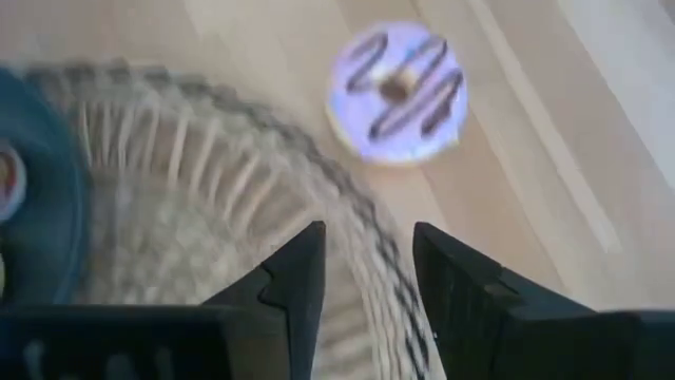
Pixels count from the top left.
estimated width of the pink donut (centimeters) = 8
